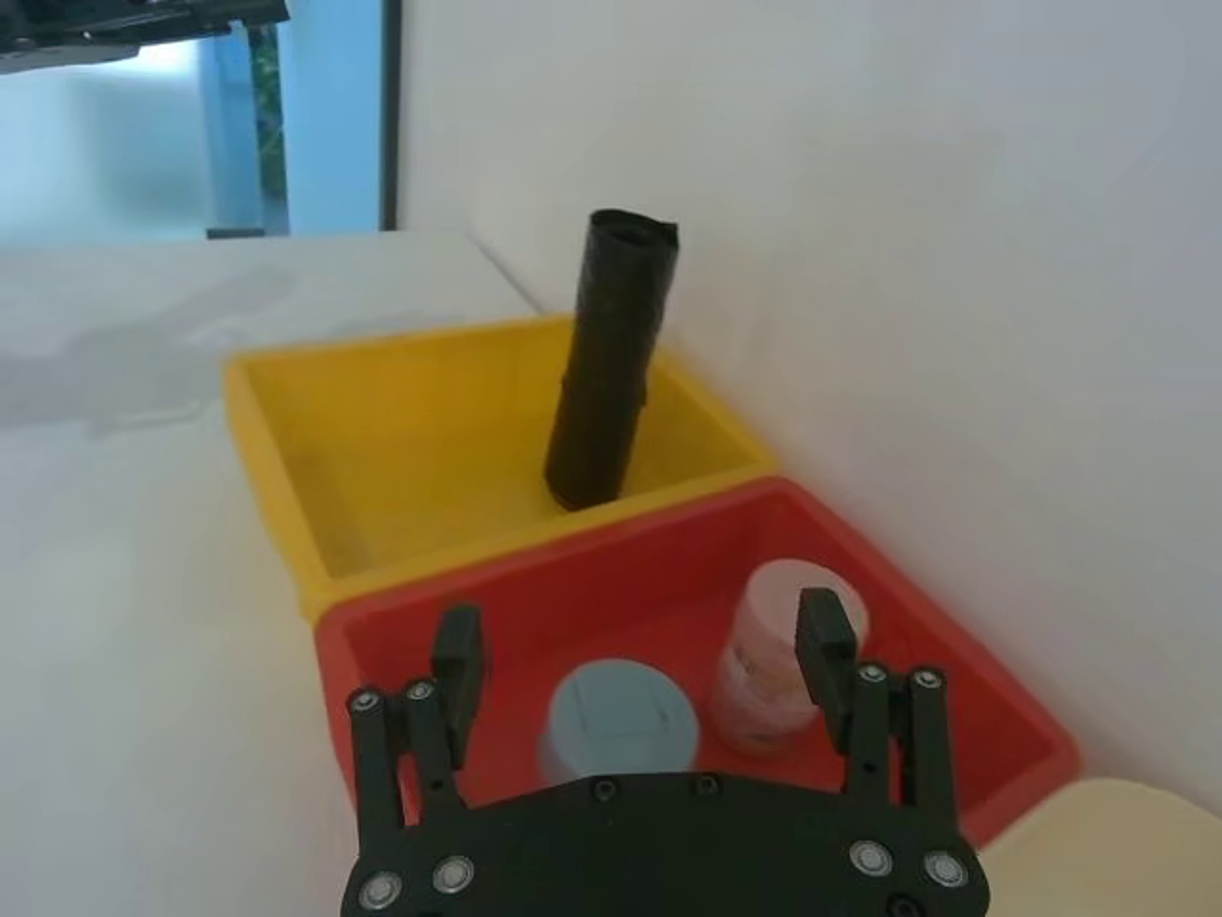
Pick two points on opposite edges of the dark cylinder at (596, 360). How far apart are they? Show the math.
Real span ≈ 4.0 cm
Edge pixels: (569, 355), (646, 369)
Apparent span = sqrt((646 - 569)^2 + (369 - 355)^2) = 78 px
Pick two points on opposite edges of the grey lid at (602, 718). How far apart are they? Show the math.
Real span ≈ 4.8 cm
Edge pixels: (547, 724), (691, 710)
Apparent span = sqrt((691 - 547)^2 + (724 - 710)^2) = 145 px
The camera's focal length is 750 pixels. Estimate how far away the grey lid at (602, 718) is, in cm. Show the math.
Distance from the camera = focal length * real span / apparent span = 750 * 4.8 / 145 = 24.8 cm
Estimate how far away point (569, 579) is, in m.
0.325
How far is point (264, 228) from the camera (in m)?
2.060
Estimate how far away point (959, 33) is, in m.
0.291
